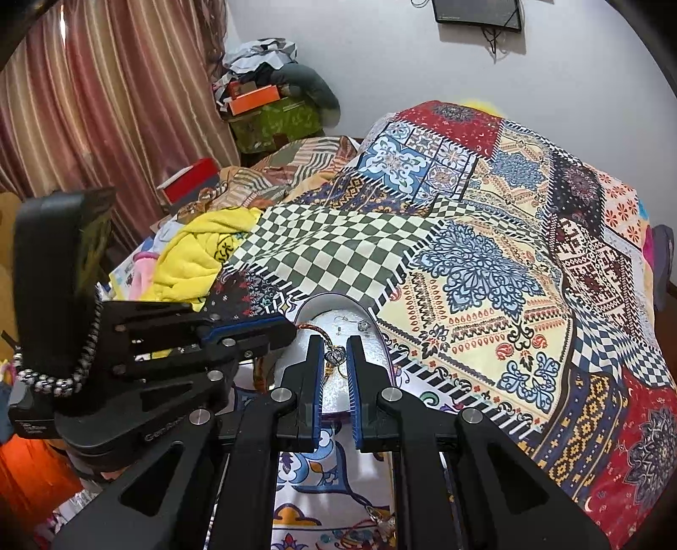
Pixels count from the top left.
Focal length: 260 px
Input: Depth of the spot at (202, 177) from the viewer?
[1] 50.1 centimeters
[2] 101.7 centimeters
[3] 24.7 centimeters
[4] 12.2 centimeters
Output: [2] 101.7 centimeters
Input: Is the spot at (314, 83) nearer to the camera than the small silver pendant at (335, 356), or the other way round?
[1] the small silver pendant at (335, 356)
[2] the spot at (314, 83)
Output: [1] the small silver pendant at (335, 356)
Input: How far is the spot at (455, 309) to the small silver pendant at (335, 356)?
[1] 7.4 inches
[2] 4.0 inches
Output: [2] 4.0 inches
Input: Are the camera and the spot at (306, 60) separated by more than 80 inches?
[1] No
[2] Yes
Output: [1] No
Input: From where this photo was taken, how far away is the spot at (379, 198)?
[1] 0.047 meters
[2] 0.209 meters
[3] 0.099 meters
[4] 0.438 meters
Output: [4] 0.438 meters
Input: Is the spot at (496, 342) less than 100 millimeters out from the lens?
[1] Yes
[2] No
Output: [2] No
